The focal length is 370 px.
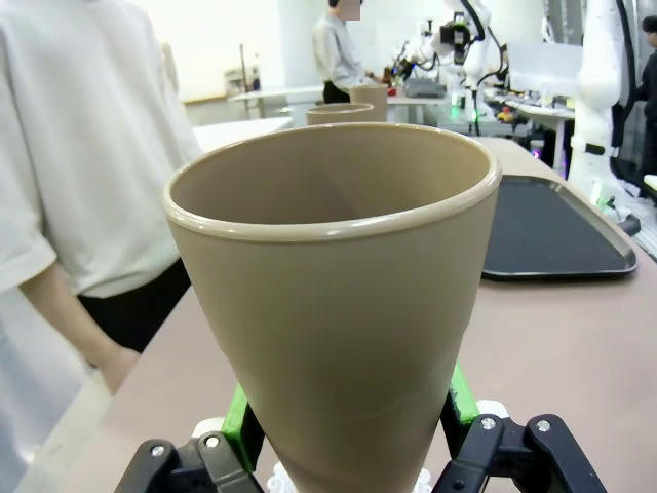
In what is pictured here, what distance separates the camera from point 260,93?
2919 mm

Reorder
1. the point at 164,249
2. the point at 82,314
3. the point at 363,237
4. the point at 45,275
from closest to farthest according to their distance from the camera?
1. the point at 363,237
2. the point at 45,275
3. the point at 82,314
4. the point at 164,249

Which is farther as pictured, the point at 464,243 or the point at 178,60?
the point at 178,60

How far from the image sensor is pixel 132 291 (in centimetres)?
49.8

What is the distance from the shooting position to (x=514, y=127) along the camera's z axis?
208.3 cm

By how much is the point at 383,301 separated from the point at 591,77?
95.2cm

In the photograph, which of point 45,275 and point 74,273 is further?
point 74,273

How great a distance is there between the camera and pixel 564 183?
1.988ft

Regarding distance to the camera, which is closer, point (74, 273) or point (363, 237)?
point (363, 237)

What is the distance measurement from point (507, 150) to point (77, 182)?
0.907 m

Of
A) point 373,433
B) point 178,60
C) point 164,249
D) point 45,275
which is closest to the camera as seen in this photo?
point 373,433

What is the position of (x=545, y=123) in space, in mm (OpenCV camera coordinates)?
(1479, -1019, 2197)

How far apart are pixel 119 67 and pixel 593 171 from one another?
3.436 ft

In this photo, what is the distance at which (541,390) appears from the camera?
0.245 meters

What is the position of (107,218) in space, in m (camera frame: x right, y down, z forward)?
(-0.315, -0.069, 0.442)

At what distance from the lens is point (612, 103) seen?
0.652m

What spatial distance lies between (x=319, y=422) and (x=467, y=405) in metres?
0.054

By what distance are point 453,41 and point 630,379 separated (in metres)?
0.887

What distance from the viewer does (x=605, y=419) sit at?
0.688 feet

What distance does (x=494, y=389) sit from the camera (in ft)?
0.828

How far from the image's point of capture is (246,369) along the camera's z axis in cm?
8.7

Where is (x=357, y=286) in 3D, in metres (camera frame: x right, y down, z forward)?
(0.004, 0.003, 0.066)

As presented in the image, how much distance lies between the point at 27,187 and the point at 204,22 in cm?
406.4
